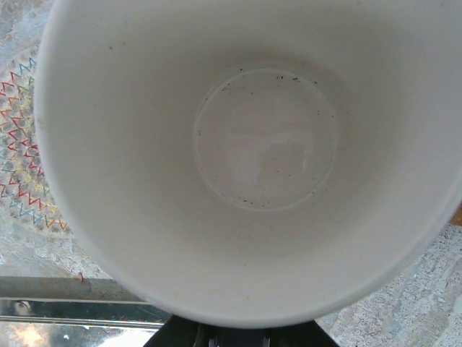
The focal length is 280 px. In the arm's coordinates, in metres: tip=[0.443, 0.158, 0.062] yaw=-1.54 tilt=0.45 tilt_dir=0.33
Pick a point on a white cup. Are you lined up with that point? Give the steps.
White cup: at (253, 158)
Going straight down, the gripper lands at: (239, 277)
Error right in the picture: about 0.001 m
Error up in the picture: about 0.042 m
Picture right, in the arm's axes = (cos(yaw), sin(yaw)) = (cos(-1.54), sin(-1.54)) = (0.031, -1.000)
Picture up, in the arm's axes = (-sin(yaw), cos(yaw)) = (1.000, 0.031)
Move = error right * picture right + error up * picture up = 0.001 * (0.031, -1.000) + 0.042 * (1.000, 0.031) = (0.042, 0.000) m
New position = tip + move = (0.443, 0.158) + (0.042, 0.000) = (0.485, 0.158) m
Length of the move = sqrt(0.042^2 + 0.000^2) = 0.042 m
Lined up (within 0.02 m)? 0.042 >= 0.02, so no
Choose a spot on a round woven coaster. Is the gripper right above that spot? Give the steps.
Round woven coaster: at (26, 199)
Going straight down, the gripper lands at: (239, 277)
Error right in the picture: about -0.127 m
Error up in the picture: about 0.020 m
Picture right, in the arm's axes = (cos(yaw), sin(yaw)) = (cos(-1.54), sin(-1.54)) = (0.031, -1.000)
Picture up, in the arm's axes = (-sin(yaw), cos(yaw)) = (1.000, 0.031)
Move = error right * picture right + error up * picture up = -0.127 * (0.031, -1.000) + 0.020 * (1.000, 0.031) = (0.016, 0.128) m
New position = tip + move = (0.443, 0.158) + (0.016, 0.128) = (0.459, 0.286) m
Length of the move = sqrt(0.016^2 + 0.128^2) = 0.129 m
Lined up (within 0.02 m)? 0.129 >= 0.02, so no
